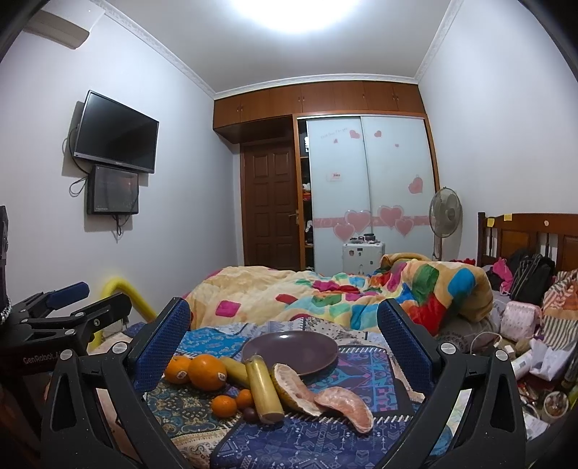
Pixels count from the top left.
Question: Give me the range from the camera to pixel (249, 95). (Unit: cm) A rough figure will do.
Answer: About 231 cm.

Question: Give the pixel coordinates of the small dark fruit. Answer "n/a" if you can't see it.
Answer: (250, 415)

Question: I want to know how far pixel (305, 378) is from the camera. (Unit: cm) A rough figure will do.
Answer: About 34 cm.

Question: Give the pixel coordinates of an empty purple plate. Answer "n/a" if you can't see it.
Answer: (291, 351)

